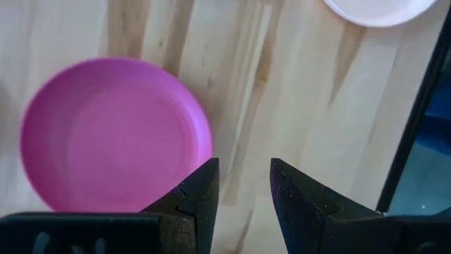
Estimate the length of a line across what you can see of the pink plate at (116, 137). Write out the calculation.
Actual span ≈ 18.9 cm
Edge pixels: (36, 190), (179, 82)
Span in pixels = √((179 − 36)² + (190 − 82)²) = 179 px
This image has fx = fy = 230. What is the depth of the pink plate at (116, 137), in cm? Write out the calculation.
Depth = focal length × actual span / span in pixels = 230 × 18.9 / 179 = 24.3 cm
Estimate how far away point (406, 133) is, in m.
0.324
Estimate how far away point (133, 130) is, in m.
0.262
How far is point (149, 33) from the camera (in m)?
0.250
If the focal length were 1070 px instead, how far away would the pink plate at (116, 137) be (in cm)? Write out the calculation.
Depth = focal length × actual span / span in pixels = 1070 × 18.9 / 179 = 113.0 cm
